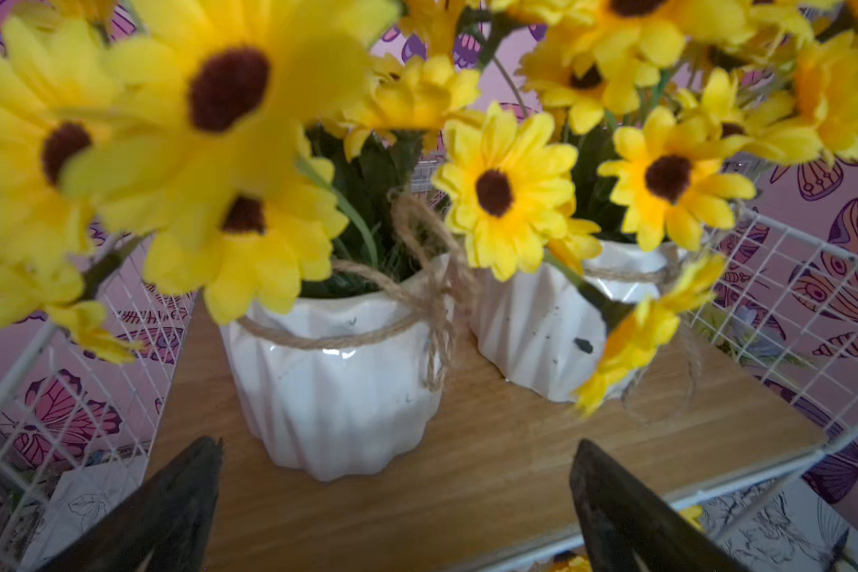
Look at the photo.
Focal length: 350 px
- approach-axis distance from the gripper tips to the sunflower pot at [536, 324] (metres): 0.060
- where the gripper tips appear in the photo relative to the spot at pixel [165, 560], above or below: above
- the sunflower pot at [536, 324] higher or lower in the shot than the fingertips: higher
